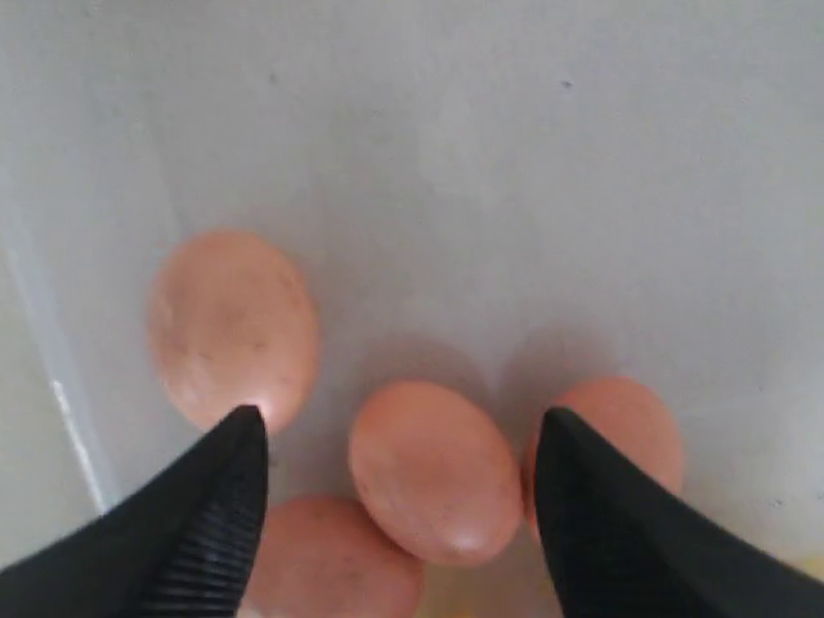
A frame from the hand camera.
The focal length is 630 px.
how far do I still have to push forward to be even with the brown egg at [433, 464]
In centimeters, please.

Around 3.7 cm.

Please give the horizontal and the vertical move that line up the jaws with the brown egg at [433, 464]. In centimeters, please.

Right: 0.7 cm; down: 3.0 cm.

